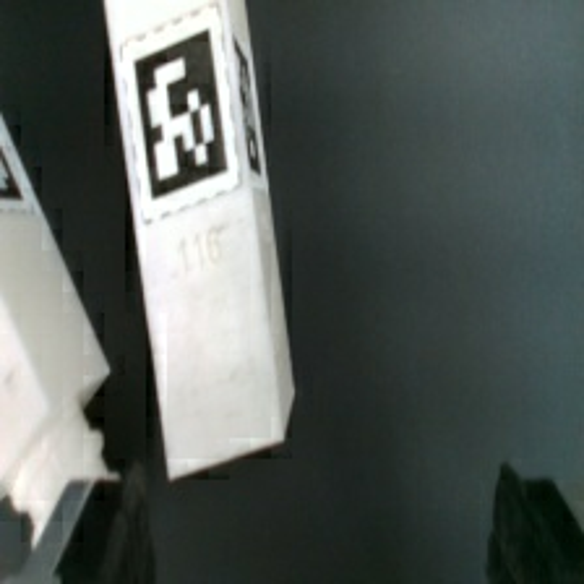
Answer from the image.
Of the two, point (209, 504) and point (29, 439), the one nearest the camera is point (29, 439).
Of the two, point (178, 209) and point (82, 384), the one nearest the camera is point (178, 209).
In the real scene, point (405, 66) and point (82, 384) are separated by 11 cm, point to point.
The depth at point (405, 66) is 13 cm.
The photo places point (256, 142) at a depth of 12 cm.
